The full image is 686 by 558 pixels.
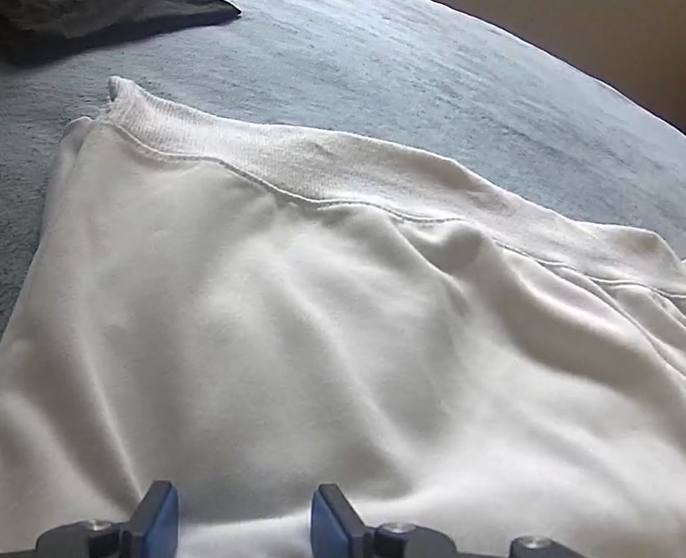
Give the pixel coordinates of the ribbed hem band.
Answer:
(321, 175)

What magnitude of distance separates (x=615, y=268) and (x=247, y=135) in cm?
23.5

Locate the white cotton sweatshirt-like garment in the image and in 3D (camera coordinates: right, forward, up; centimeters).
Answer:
(370, 359), at (0.9, 20.9, -2.7)

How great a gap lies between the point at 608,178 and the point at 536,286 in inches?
12.83

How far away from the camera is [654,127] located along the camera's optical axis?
0.913 metres

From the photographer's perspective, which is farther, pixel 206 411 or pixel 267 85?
pixel 267 85

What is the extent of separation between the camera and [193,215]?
0.224 m

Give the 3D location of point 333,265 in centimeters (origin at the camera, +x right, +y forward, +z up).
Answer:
(-0.3, 23.8, 0.5)

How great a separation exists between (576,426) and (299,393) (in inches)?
4.50

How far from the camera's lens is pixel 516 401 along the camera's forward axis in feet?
0.739

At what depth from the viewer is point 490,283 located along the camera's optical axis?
27.5cm

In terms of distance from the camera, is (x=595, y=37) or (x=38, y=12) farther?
(x=595, y=37)

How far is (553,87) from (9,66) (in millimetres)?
663

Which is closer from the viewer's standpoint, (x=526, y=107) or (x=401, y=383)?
(x=401, y=383)

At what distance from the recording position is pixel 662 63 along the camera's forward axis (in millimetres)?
1641

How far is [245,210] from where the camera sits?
24.2 cm

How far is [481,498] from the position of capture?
180 mm

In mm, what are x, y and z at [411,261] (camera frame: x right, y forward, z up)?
(28, 256, 7)

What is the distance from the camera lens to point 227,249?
220 mm
